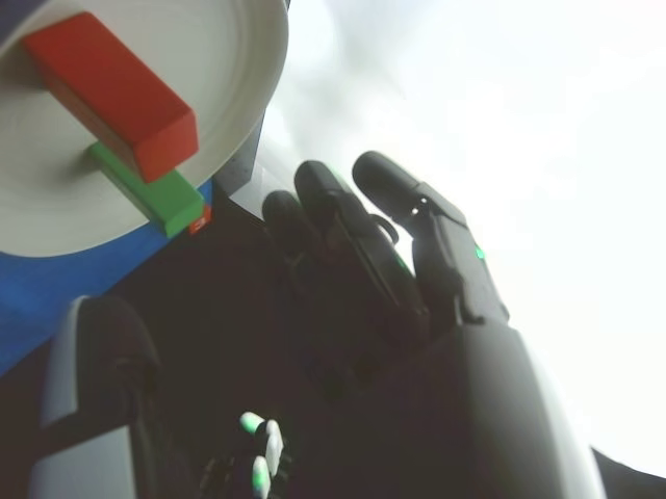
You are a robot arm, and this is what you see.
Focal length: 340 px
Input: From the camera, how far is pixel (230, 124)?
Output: Looks like 0.247 m.
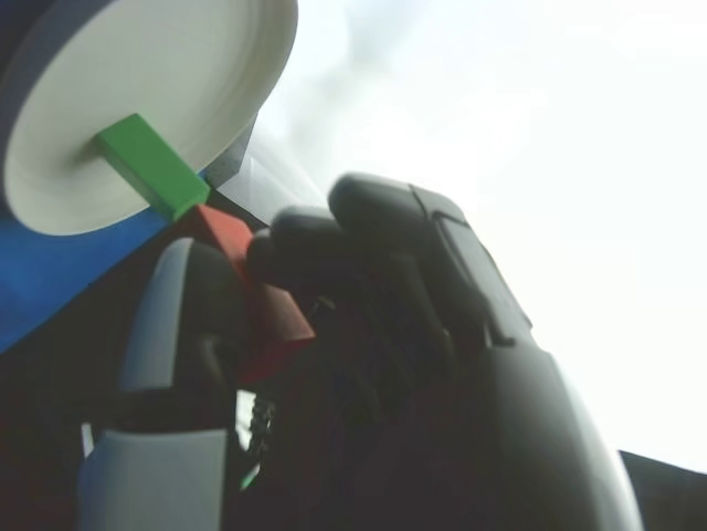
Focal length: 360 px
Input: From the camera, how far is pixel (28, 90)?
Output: Looks like 0.114 m.
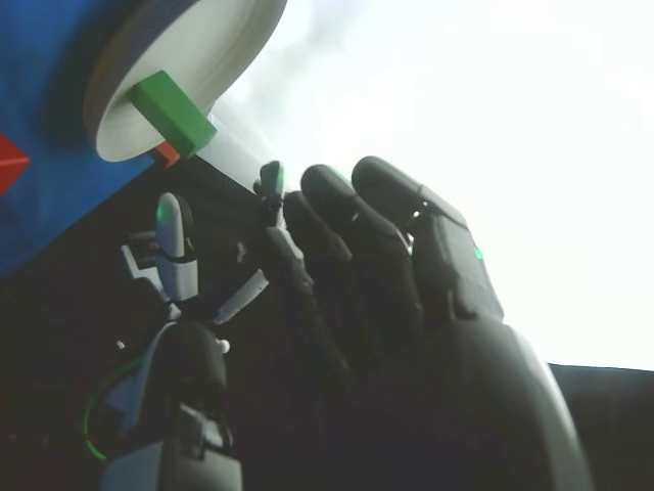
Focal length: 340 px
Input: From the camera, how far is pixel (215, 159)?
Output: Looks like 0.556 m.
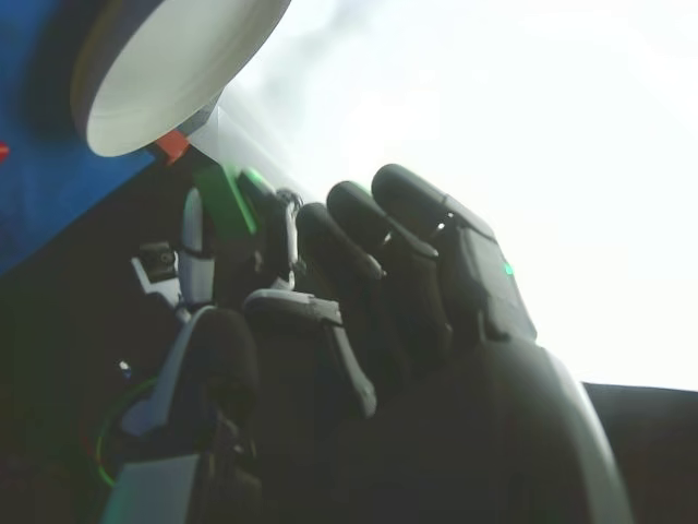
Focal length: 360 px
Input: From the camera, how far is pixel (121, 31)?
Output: Looks like 0.161 m.
